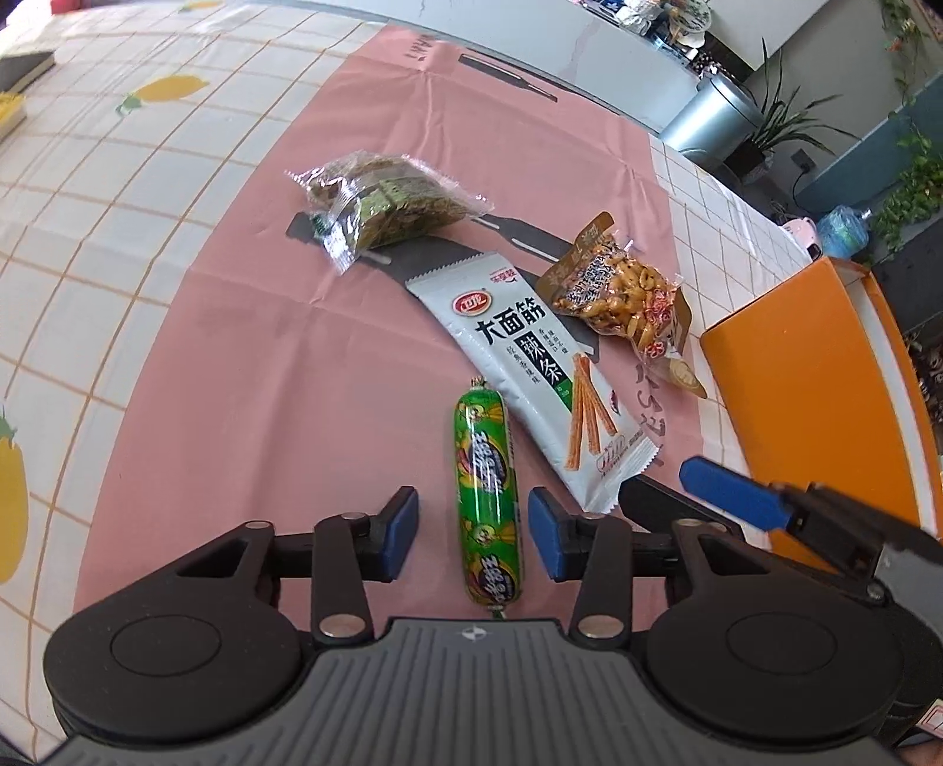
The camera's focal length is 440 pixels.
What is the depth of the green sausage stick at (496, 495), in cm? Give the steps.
True size ≈ 2.1 cm
Edge pixels: (458, 498), (518, 494)
Size in pixels = √((518 - 458)² + (498 - 494)²) = 60 px
Distance from the camera = focal length · true size / size in pixels = 440 · 2.1 / 60 = 15.4 cm
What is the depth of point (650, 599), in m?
0.18
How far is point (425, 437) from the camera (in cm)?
17.8
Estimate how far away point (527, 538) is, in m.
0.18
